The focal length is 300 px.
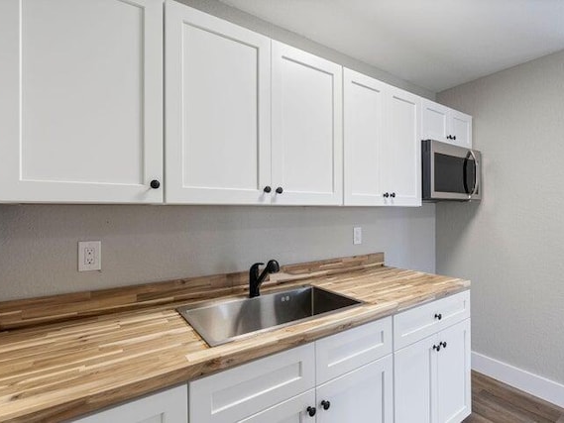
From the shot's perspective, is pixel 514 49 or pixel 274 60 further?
pixel 514 49

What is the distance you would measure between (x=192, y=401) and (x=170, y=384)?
0.09 m

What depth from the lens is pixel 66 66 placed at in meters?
0.94

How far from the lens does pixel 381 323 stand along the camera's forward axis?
4.25ft

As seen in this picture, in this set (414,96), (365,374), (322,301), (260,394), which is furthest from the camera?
(414,96)

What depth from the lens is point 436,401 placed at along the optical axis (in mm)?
1548

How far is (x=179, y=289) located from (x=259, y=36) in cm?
121

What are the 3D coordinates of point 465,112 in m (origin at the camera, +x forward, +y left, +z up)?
(2.54, -1.60, 0.86)

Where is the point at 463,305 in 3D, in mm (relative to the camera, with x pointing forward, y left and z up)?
(1730, -1076, -558)

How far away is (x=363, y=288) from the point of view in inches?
63.1

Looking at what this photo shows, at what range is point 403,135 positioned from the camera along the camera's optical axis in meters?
1.87

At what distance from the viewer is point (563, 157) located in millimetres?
1973

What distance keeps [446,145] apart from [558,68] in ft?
2.98

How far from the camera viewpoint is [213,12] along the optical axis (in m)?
1.59

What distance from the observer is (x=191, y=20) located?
1.13 metres

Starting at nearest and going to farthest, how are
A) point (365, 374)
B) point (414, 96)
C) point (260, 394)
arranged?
point (260, 394), point (365, 374), point (414, 96)

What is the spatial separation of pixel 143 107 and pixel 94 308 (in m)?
0.83

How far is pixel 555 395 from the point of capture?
1.99 m

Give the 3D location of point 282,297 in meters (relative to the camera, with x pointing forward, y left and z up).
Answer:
(1.60, 0.00, -0.47)

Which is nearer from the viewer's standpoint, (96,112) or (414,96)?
(96,112)

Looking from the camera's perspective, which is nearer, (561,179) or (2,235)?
(2,235)

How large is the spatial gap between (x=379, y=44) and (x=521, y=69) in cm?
118

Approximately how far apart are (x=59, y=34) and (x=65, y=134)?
31cm
